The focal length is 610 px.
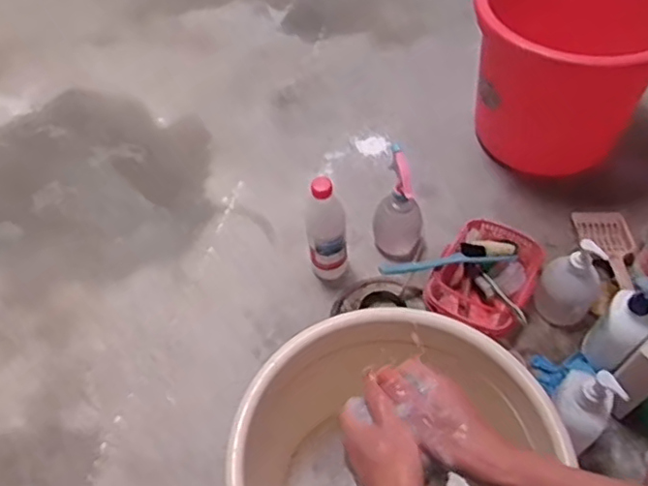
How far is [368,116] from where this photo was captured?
1.275 m

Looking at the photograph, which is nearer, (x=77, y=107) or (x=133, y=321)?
(x=133, y=321)

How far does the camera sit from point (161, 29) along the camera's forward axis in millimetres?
1496

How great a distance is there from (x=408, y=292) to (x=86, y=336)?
543mm

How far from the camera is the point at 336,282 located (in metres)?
1.055

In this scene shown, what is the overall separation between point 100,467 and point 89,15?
1.146 m

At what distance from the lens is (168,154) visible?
1266 millimetres

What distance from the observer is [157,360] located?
0.988m

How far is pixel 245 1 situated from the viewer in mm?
1532

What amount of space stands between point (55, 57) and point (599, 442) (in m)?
1.377

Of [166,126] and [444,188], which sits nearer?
[444,188]

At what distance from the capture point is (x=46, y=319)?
102.4cm

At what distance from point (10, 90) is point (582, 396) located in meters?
1.319

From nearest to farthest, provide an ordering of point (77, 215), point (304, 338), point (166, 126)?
point (304, 338) < point (77, 215) < point (166, 126)

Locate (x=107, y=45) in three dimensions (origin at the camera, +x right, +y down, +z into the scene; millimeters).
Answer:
(-524, -476, 1460)

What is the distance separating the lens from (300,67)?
4.560 ft

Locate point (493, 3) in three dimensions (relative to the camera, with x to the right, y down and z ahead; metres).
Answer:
(0.272, -0.386, 0.999)

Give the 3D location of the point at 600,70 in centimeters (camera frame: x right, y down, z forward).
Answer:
(41.4, -26.0, 94.0)

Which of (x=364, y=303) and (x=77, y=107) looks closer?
(x=364, y=303)

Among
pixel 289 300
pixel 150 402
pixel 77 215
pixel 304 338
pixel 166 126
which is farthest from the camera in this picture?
pixel 166 126

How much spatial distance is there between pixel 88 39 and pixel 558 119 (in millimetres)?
1100

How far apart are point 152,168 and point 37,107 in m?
0.337

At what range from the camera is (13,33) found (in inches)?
59.05
